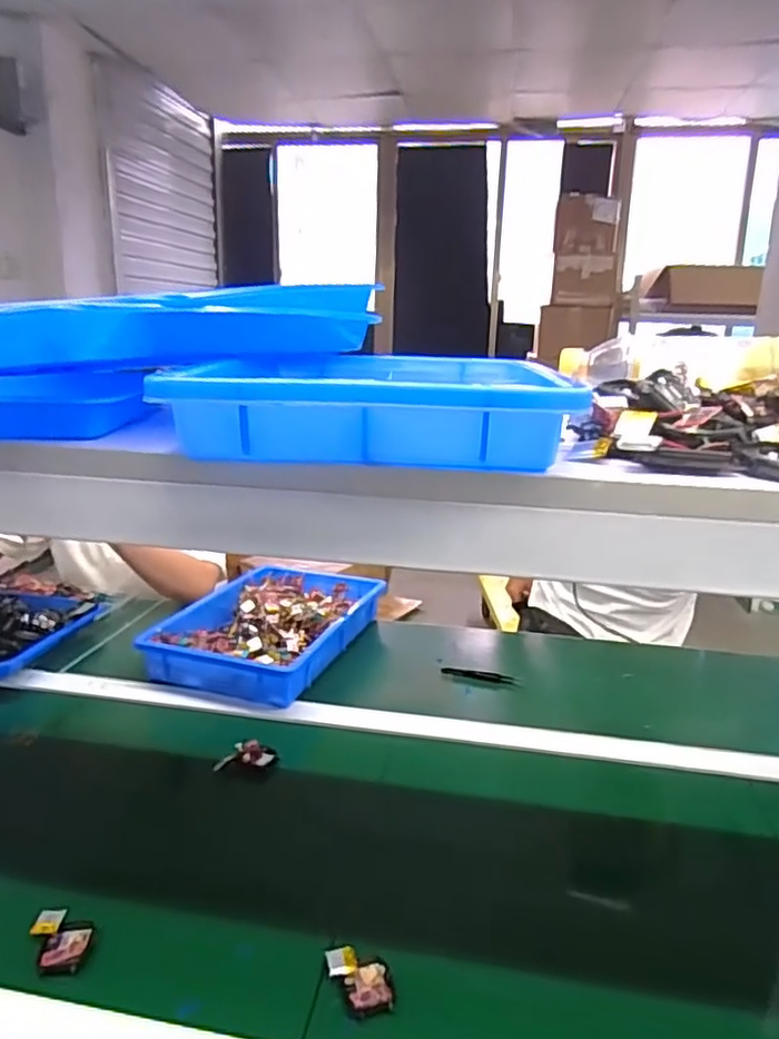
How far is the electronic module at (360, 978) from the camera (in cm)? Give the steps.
Edge pixels: (353, 947), (353, 1016)
Actual span: about 5.3 cm
Span in pixels = 1016 - 947 = 69 px
Focal length: about 690 px
Distance = focal length * actual span / span in pixels = 690 * 5.3 / 69 = 53.0 cm
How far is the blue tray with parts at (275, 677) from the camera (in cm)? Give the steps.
Edge pixels: (134, 645), (384, 585)
Actual span: about 39.7 cm
Span in pixels = sqrt((384 - 134)^2 + (645 - 585)^2) = 257 px
Distance = focal length * actual span / span in pixels = 690 * 39.7 / 257 = 106.6 cm
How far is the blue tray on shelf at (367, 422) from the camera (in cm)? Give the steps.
Edge pixels: (145, 395), (589, 411)
Actual span: about 30.3 cm
Span in pixels = sqrt((589 - 145)^2 + (411 - 395)^2) = 444 px
Distance = focal length * actual span / span in pixels = 690 * 30.3 / 444 = 47.1 cm
